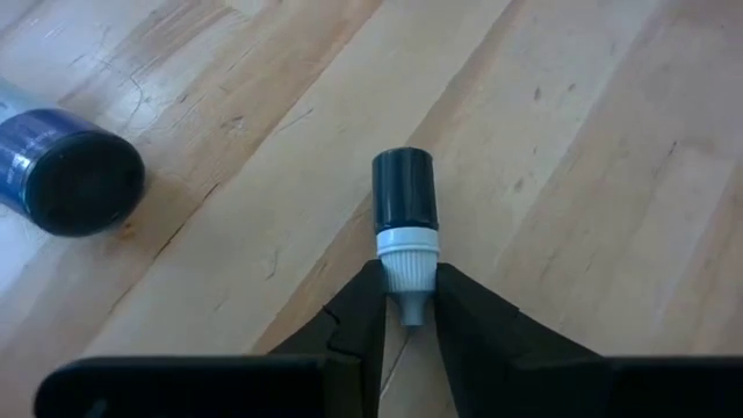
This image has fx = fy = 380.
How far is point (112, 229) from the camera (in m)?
0.13
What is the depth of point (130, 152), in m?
0.12
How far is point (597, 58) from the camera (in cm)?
13.2
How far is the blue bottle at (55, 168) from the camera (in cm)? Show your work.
True size ~ 3.3 cm
Edge pixels: (29, 220), (81, 118)
Apparent size = sqrt((81 - 29)**2 + (220 - 118)**2) = 114 px
Depth = focal length * true size / apparent size = 380 * 3.3 / 114 = 11.0 cm
